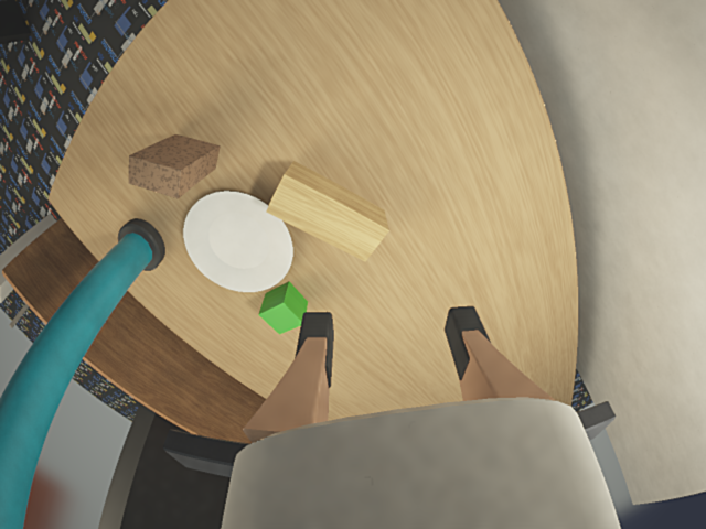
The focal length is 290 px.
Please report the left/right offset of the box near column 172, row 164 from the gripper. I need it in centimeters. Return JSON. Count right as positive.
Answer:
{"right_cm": -18.7}
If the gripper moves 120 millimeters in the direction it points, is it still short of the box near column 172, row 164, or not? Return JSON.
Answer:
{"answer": true}
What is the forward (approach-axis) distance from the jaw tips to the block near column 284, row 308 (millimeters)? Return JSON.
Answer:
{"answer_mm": 239}
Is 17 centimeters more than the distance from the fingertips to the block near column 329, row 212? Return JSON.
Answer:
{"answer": false}
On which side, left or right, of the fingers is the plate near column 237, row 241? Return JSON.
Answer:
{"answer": "left"}
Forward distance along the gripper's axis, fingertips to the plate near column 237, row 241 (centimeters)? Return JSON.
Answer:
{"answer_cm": 28.0}
